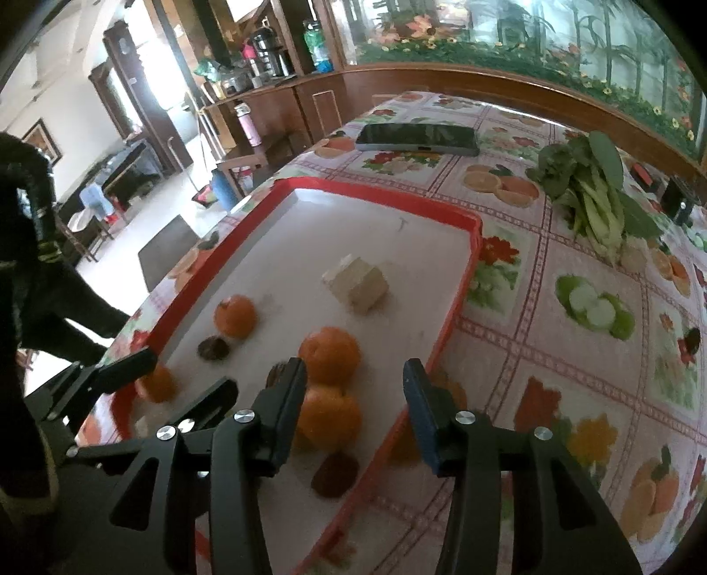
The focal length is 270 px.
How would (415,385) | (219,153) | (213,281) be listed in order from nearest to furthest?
1. (415,385)
2. (213,281)
3. (219,153)

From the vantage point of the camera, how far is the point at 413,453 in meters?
0.133

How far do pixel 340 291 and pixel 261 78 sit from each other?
1593 millimetres

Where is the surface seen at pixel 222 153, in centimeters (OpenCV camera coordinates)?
(-97.4, -106.9, 169.4)

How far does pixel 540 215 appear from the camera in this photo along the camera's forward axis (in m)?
0.208

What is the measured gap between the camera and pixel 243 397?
0.169m

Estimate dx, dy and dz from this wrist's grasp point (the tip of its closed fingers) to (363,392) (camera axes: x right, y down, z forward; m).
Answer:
(0.006, 0.023, 0.028)

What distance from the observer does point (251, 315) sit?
0.632 feet

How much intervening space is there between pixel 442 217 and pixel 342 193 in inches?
3.89

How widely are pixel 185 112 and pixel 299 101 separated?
3533 millimetres

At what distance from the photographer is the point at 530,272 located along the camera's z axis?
179 mm

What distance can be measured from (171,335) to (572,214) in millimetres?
401

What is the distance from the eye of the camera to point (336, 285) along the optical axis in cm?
16.6

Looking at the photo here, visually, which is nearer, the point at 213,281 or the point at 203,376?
the point at 203,376

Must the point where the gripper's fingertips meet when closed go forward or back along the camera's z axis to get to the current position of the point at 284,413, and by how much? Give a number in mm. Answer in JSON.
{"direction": "back", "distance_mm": 49}

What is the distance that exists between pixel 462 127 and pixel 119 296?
7.860ft

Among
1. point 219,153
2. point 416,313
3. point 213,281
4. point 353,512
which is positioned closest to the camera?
point 353,512

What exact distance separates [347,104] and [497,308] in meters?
1.349

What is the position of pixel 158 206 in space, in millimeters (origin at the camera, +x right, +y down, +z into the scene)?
(-2106, -965, 2303)

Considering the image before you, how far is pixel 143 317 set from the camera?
0.229m

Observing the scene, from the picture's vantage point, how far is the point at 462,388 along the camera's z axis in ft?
0.485

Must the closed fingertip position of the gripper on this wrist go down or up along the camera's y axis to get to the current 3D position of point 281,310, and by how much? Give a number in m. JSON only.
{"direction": "up", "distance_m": 0.025}

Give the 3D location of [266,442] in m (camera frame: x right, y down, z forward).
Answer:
(-0.025, 0.044, 0.069)

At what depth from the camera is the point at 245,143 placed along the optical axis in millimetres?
1318

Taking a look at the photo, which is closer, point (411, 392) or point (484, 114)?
point (411, 392)

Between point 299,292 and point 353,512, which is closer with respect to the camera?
point 353,512

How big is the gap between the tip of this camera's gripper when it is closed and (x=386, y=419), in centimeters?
4.4
